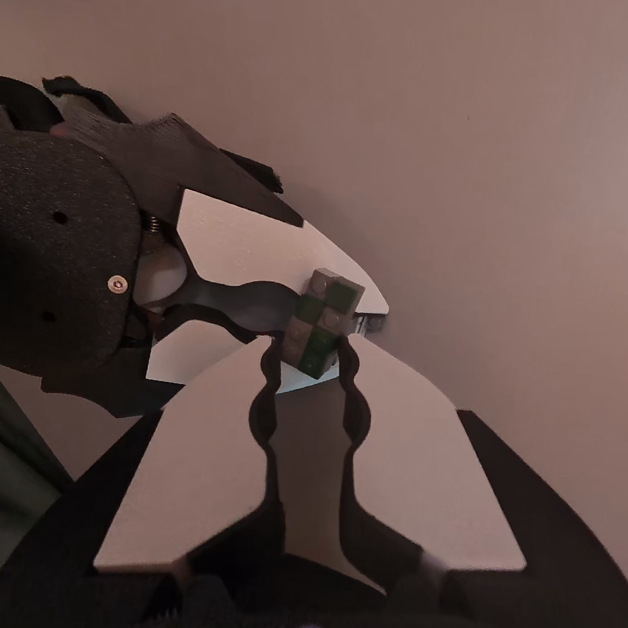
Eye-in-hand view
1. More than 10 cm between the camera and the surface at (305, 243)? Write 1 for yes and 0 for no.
1
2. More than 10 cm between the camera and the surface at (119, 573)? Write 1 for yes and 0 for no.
0
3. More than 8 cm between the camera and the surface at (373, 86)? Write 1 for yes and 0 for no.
1
